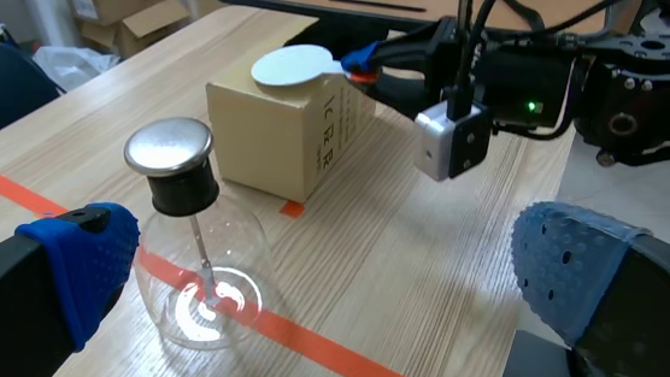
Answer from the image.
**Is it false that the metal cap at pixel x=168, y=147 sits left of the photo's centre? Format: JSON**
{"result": "no"}

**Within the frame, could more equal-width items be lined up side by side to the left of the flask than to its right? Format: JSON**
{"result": "no"}

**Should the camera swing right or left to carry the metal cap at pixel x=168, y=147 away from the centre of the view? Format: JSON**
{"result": "right"}

